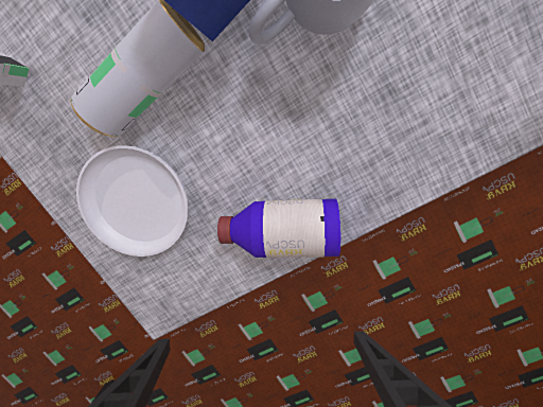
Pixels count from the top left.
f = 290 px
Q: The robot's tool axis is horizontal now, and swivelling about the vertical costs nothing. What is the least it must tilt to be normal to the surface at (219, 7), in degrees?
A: 0
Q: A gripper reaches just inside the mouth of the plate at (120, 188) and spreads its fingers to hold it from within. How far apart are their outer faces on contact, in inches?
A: 5
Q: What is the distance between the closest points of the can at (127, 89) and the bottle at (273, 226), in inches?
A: 5
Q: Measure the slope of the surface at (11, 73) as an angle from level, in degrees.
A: 90
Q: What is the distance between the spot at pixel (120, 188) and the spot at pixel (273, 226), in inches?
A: 8
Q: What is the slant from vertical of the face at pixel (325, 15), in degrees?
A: 1
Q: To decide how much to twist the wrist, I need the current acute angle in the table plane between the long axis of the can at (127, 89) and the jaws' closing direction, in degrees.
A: 38
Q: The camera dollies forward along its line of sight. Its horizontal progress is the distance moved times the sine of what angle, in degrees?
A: 17
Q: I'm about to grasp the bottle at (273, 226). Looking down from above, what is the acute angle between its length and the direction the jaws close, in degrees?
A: 3
